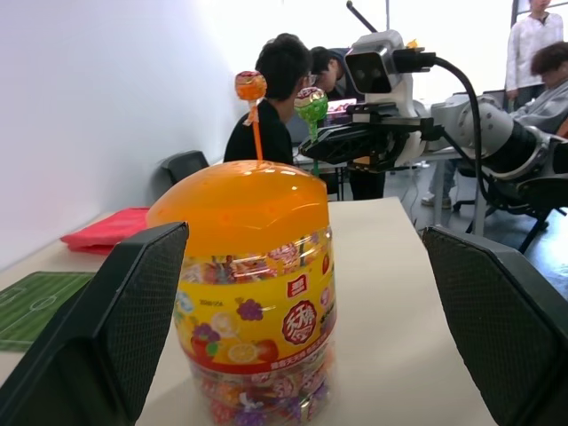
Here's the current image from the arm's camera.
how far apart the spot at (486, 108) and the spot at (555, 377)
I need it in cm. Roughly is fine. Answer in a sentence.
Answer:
The actual distance between the spot at (486, 108) and the spot at (555, 377) is close to 37 centimetres.
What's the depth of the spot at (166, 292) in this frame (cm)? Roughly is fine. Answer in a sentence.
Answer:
The distance between the camera and the spot at (166, 292) comes out to 8 centimetres.
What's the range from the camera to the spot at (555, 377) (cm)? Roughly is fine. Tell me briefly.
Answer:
The spot at (555, 377) is at a depth of 6 centimetres.
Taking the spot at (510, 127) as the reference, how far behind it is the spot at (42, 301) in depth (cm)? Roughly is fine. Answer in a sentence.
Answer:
The range offset of the spot at (42, 301) beyond the spot at (510, 127) is 14 centimetres.
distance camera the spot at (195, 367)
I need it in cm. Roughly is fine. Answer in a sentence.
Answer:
The spot at (195, 367) has a depth from the camera of 26 centimetres.
